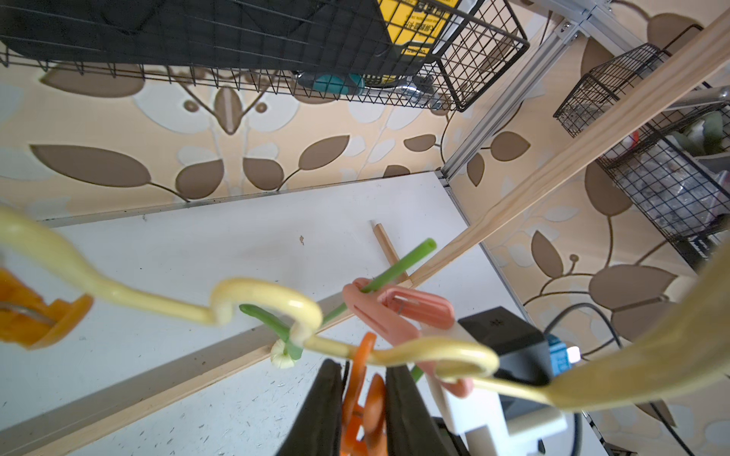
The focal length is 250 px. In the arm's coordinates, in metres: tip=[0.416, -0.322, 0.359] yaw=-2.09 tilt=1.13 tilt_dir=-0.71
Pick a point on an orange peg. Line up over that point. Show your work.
Orange peg: pixel (369, 403)
Going straight down, the gripper lands at: (274, 408)
Error right in the image ≈ -0.006 m (measured in the arm's xy plane; from this camera angle, the point appears right of the landing spot)
Error up in the image ≈ -0.010 m
Image right, in the arm's axes = (cos(yaw), sin(yaw)) = (cos(-2.09), sin(-2.09)) = (-0.496, -0.868)
Image up, in the arm's axes = (-sin(yaw), cos(yaw)) = (0.868, -0.496)
Move = error right · image right + error up · image up = -0.006 · (-0.496, -0.868) + (-0.010) · (0.868, -0.496) = (-0.006, 0.010) m
New position = tip + move = (0.416, -0.322) + (-0.006, 0.010) = (0.410, -0.312) m
Length of the move = √((-0.006)² + 0.010²) = 0.012 m
Lined up to begin with (within 0.02 m)? 0.012 < 0.02, so yes
